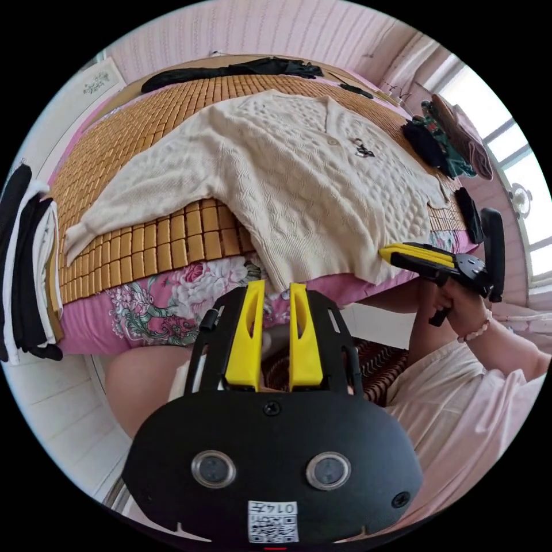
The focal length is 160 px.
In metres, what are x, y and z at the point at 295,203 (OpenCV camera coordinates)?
(0.031, -0.140, 0.274)

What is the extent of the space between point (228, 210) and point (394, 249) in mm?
323

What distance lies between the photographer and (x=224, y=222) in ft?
0.880

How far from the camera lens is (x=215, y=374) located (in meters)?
0.059

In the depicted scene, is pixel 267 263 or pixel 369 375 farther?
pixel 369 375

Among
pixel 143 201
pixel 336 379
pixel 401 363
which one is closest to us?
pixel 336 379

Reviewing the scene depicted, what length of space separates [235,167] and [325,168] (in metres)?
0.188

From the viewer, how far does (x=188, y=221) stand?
0.256 m

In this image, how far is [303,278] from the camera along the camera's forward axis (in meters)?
0.280

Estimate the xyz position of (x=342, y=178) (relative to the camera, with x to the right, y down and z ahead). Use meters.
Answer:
(0.143, -0.227, 0.304)

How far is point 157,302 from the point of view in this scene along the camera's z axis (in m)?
0.237

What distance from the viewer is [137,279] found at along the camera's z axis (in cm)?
22.9

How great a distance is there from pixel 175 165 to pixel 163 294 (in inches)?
10.67

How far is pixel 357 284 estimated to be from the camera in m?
0.323

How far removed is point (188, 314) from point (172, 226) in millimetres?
163

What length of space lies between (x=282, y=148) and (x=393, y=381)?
622 mm

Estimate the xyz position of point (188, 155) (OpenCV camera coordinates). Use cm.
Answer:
(-19.7, -27.2, 25.7)

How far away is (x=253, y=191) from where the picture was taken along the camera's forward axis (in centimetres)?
26.1

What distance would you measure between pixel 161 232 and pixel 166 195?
0.249 ft

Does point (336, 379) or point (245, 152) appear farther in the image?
point (245, 152)

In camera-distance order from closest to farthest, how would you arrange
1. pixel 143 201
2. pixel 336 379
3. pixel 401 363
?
pixel 336 379 → pixel 143 201 → pixel 401 363

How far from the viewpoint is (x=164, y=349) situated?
24.9 cm

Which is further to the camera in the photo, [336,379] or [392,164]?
[392,164]
